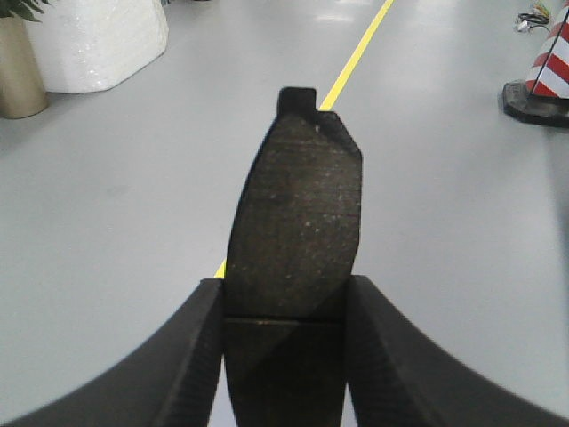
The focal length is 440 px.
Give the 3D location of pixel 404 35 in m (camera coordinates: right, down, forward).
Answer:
(0.817, -1.114, 2.993)

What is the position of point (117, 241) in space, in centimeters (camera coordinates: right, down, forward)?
(-57.9, 14.9, 154.0)

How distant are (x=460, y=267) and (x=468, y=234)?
164mm

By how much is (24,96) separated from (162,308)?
1.53 metres

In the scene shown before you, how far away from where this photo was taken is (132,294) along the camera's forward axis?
4.458ft

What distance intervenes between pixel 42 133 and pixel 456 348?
2.01 meters

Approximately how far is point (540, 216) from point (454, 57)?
1.44 m

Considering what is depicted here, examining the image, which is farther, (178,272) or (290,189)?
(178,272)

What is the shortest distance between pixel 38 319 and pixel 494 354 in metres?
1.30

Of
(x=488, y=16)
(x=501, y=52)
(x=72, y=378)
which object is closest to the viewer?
(x=72, y=378)

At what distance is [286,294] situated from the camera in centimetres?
12.1

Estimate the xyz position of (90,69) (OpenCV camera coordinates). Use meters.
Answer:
(-1.036, -0.694, 2.370)

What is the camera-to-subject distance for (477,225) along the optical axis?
1.58 meters

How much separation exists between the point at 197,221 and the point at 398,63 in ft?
5.59

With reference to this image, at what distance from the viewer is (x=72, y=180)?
1827 millimetres

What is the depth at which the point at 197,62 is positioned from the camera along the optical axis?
2743 millimetres

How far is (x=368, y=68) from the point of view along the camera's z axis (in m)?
2.61

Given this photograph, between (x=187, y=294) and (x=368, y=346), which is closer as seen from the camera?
(x=368, y=346)

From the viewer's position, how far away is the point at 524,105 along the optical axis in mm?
2118

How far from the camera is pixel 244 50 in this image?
9.411 feet

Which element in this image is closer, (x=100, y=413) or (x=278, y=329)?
(x=100, y=413)

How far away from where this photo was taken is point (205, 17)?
3426 mm

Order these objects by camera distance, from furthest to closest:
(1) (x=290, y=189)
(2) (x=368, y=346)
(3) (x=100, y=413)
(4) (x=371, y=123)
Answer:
1. (4) (x=371, y=123)
2. (1) (x=290, y=189)
3. (2) (x=368, y=346)
4. (3) (x=100, y=413)
